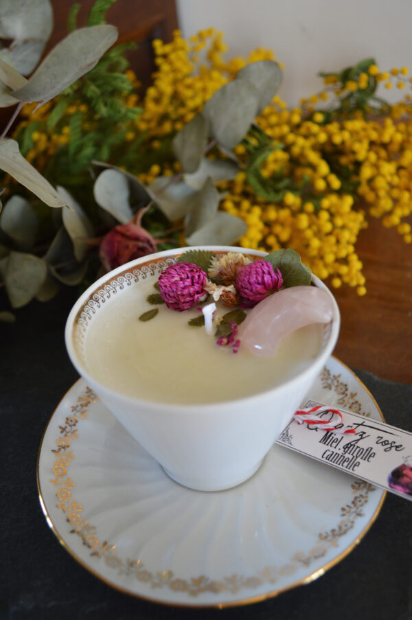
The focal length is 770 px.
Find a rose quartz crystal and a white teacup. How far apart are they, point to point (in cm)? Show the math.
Rose quartz crystal: pixel (283, 317), depth ≈ 29.2 cm
White teacup: pixel (195, 427), depth ≈ 26.8 cm
Offset across the image ≈ 5.1 cm
Depth offset = 29.2 − 26.8 = 2.4 cm
Total distance = √(offset across the image² + depth offset²) = √(5.1² + 2.4²) = 5.6 cm
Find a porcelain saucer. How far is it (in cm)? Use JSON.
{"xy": [191, 522], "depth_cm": 30.0}
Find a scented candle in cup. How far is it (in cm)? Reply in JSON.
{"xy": [193, 366], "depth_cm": 29.0}
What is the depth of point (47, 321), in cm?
45.4
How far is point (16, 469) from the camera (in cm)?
35.1
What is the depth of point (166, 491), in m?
0.316
